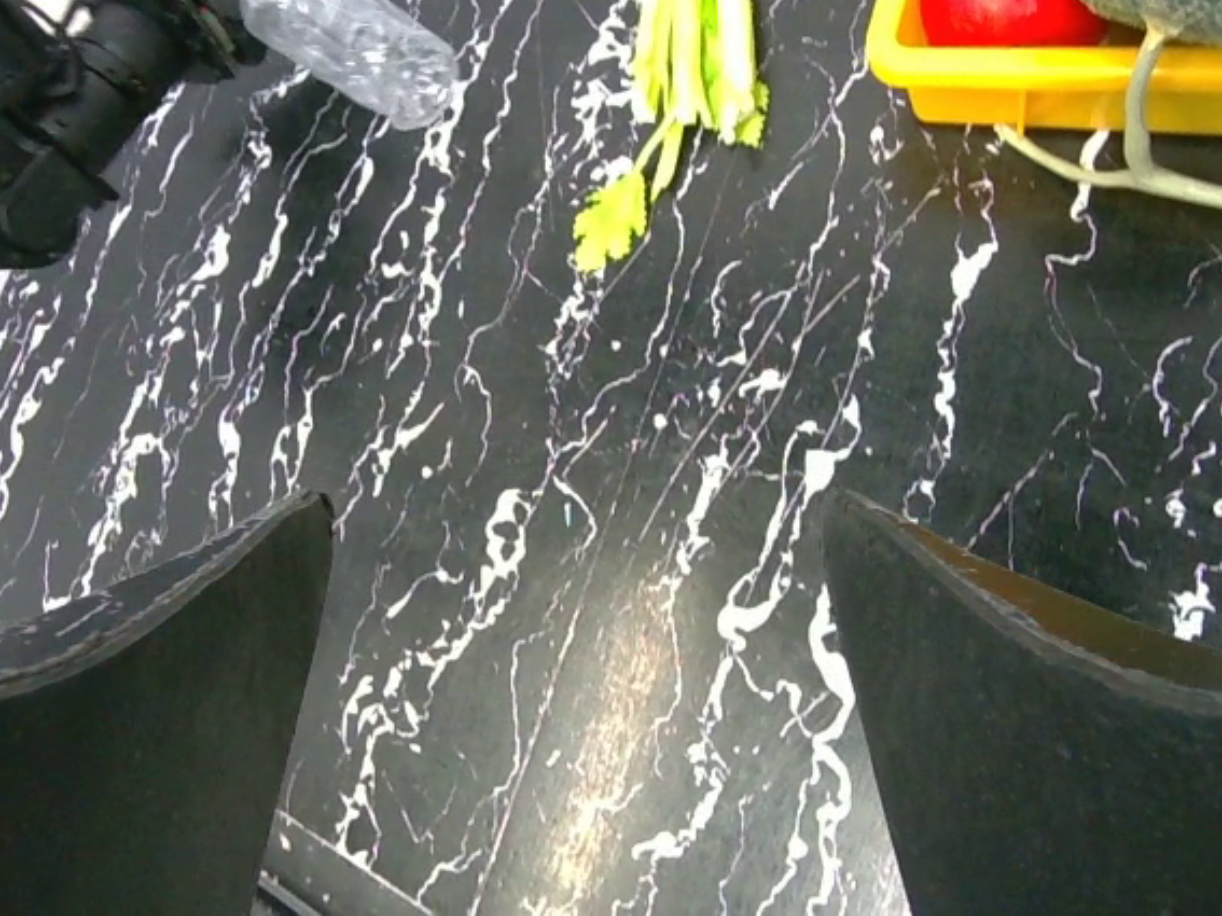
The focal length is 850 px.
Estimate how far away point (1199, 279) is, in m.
0.332
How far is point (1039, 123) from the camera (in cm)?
36.6
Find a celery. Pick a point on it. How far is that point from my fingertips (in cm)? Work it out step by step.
Where the fingertips would meet: pixel (578, 518), depth ≈ 14.9 cm
Celery: pixel (697, 44), depth ≈ 44.1 cm
Forward = object depth - fingertip depth = 44.1 - 14.9 = 29.2 cm
Right of the fingertips ≈ 5.9 cm
Down from the fingertips ≈ -21.0 cm
Straight-line distance = √(forward² + right² + down²) = √(29.2² + 5.9² + (-21.0)²) = 36.4 cm
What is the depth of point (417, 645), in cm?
43.7
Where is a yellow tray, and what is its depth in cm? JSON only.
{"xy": [1205, 91], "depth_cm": 29.8}
